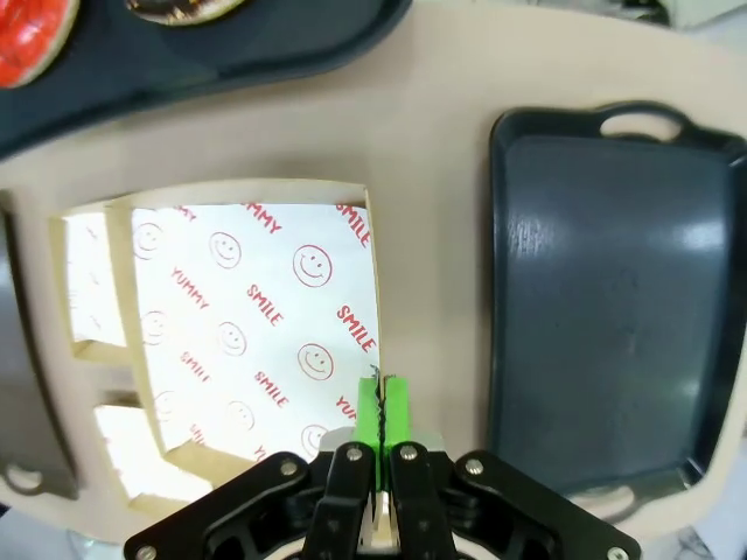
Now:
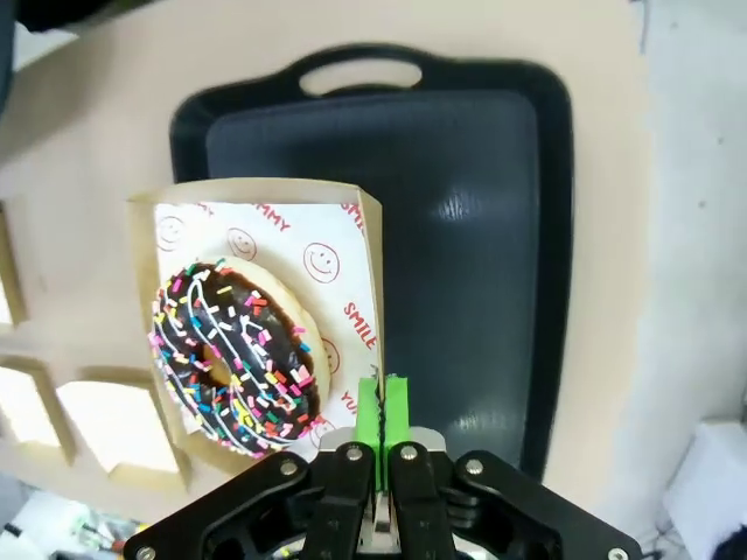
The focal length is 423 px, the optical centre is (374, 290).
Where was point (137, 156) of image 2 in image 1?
[412, 160]
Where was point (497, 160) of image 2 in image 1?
[710, 204]
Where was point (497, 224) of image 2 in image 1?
[708, 253]
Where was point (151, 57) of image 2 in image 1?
[431, 58]
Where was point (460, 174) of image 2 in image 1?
[691, 213]
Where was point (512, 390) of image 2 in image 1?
[701, 385]
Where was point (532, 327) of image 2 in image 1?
[719, 332]
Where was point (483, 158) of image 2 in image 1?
[704, 202]
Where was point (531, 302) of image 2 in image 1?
[720, 313]
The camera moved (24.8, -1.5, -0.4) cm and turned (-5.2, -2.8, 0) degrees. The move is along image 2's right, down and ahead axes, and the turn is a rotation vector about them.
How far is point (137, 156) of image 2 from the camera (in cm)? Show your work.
Same point in image 1: (412, 160)
Lens distortion: too large to triangulate
Depth by eye ≈ 31.0 cm
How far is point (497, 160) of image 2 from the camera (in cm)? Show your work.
Same point in image 1: (710, 204)
Lens distortion: too large to triangulate
Depth by eye ≈ 28.7 cm
